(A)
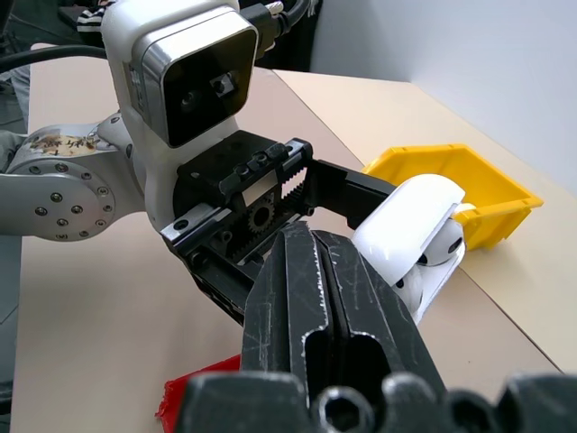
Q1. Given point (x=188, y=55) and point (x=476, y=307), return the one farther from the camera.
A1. Point (x=476, y=307)

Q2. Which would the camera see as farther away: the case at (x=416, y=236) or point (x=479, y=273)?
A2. Point (x=479, y=273)

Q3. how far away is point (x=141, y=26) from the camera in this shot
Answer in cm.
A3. About 10.5 cm

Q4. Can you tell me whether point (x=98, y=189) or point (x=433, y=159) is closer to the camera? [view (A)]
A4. Point (x=98, y=189)

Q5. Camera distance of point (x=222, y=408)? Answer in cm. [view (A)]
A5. About 4.3 cm

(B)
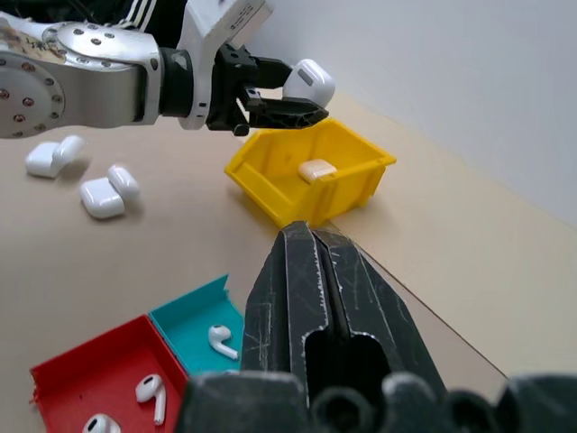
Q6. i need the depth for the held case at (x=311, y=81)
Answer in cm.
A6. About 31.6 cm

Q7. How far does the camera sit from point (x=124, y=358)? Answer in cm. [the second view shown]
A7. About 25.1 cm

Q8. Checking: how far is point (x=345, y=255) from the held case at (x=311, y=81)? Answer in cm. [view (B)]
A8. About 27.4 cm

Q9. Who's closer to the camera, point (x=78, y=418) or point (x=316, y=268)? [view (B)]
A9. Point (x=316, y=268)

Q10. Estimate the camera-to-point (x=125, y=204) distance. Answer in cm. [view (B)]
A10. About 38.5 cm

